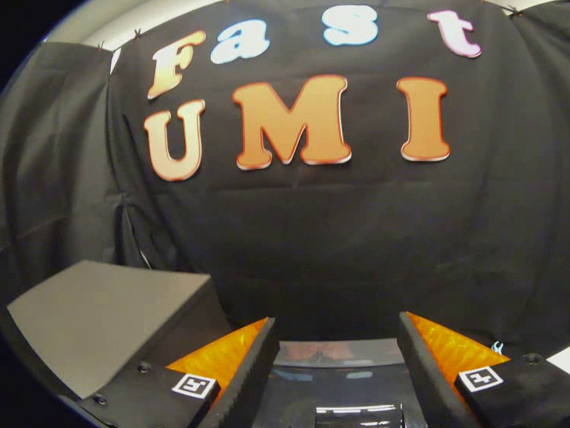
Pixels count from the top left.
If I drew a straight line from the point at x=339, y=36 to the point at x=294, y=98, how long would it be (centimetres)? -> 32.6
From where this photo was taken, how far away is the point at x=353, y=154 (centimetres)? -> 73.5
Give me the range from the camera to the point at x=535, y=158. In centimetres, please. -> 53.8
I want to know how far the point at x=535, y=158 is from the point at x=484, y=320. In centimetres, please. -> 83.0
From the camera, how far is the point at x=495, y=239 (centimetres)? -> 65.7
In this picture, how far from the camera is the point at x=339, y=244 (centimetres)? -> 82.0
Depth to the point at x=339, y=36, please. In centimetres, please. -> 63.5
